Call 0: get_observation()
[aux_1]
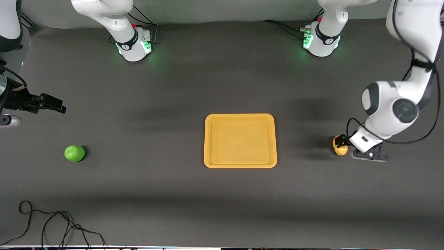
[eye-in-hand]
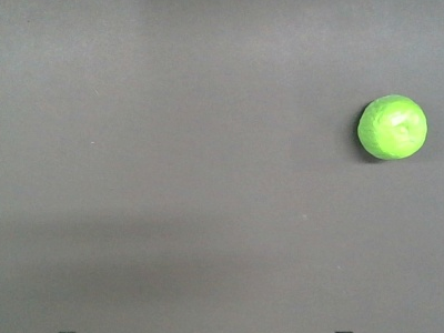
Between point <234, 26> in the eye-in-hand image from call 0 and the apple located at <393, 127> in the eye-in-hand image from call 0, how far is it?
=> Approximately 221 mm.
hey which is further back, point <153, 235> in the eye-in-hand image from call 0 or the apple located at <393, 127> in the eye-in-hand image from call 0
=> It's point <153, 235> in the eye-in-hand image from call 0.
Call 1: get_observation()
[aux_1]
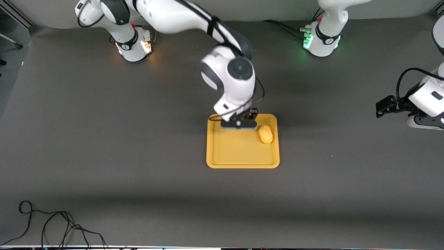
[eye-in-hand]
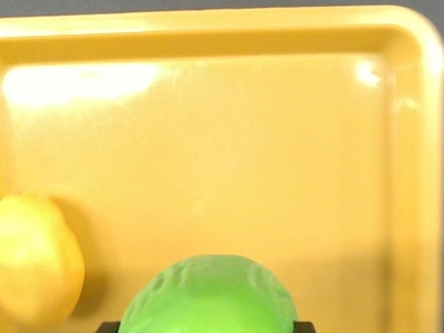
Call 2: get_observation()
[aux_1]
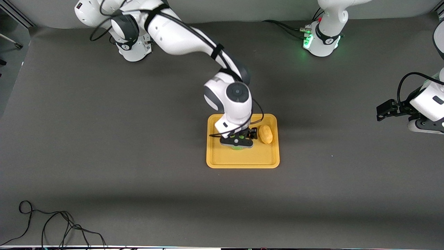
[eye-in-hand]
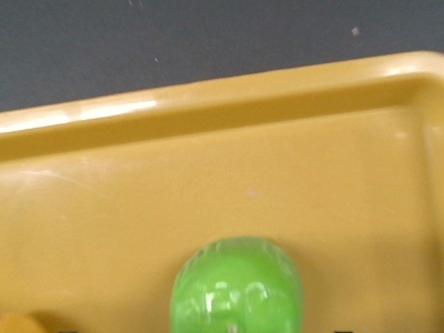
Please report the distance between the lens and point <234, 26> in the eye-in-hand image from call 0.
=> Estimated at 530 mm.
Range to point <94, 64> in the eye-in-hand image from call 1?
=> The depth is 315 mm.
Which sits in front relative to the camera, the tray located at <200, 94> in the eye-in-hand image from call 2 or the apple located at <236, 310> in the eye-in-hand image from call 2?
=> The nearer one is the apple.
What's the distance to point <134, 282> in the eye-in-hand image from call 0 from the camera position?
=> Depth: 588 mm.
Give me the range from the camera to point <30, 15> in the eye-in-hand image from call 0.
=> It's 538 mm away.
